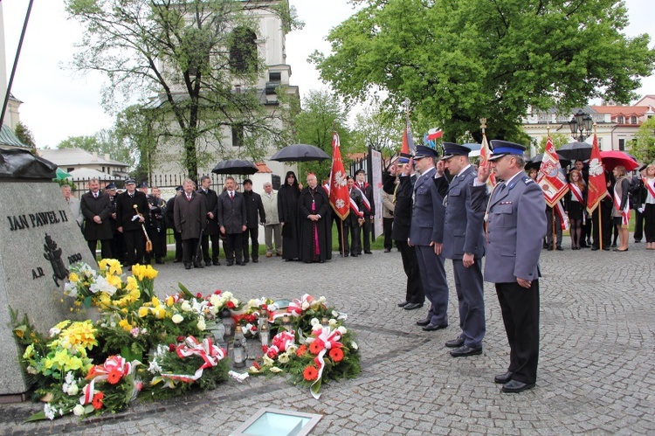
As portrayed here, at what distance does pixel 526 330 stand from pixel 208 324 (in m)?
3.12

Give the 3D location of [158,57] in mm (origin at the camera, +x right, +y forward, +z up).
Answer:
(-6584, 20438, 6261)

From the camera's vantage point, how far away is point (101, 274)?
225 inches

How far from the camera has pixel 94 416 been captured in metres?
4.15

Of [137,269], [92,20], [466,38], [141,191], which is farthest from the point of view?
[466,38]

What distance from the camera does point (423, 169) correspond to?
6.64 meters

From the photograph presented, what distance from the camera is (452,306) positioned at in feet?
24.7

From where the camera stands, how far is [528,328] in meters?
4.32

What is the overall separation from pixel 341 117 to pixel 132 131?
2488 centimetres

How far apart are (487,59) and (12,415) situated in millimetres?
26699

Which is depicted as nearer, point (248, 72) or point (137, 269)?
point (137, 269)

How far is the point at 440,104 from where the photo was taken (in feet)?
88.1

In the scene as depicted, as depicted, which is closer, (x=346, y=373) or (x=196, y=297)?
(x=346, y=373)

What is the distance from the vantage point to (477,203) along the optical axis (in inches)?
209

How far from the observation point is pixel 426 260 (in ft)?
21.5

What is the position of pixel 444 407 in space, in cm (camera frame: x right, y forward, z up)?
(92, 410, -148)

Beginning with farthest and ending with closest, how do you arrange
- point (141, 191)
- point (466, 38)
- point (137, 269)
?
point (466, 38) > point (141, 191) > point (137, 269)

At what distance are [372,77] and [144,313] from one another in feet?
84.2

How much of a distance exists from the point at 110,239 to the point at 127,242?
1.43 ft

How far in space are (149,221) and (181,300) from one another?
7904 millimetres

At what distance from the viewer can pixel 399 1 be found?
27969 mm

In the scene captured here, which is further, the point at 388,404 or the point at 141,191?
the point at 141,191

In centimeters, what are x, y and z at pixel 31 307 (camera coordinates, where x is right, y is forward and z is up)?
(-263, 467, -80)
